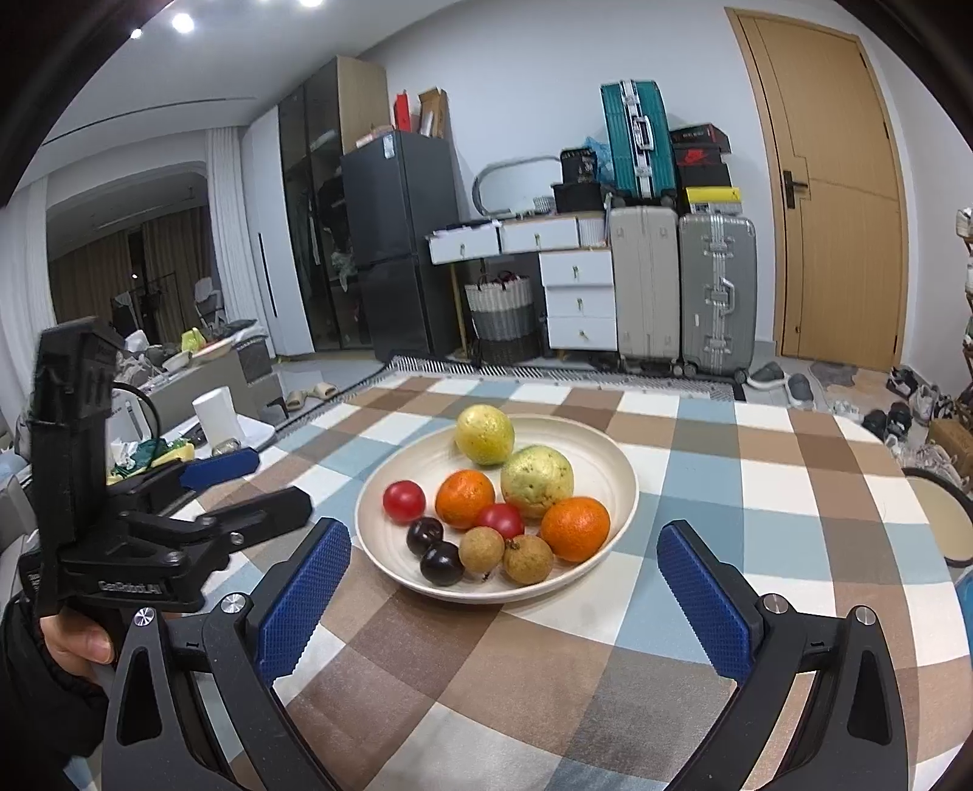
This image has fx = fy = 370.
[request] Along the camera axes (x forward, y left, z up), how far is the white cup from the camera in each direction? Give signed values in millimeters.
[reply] (595, 592, 29)
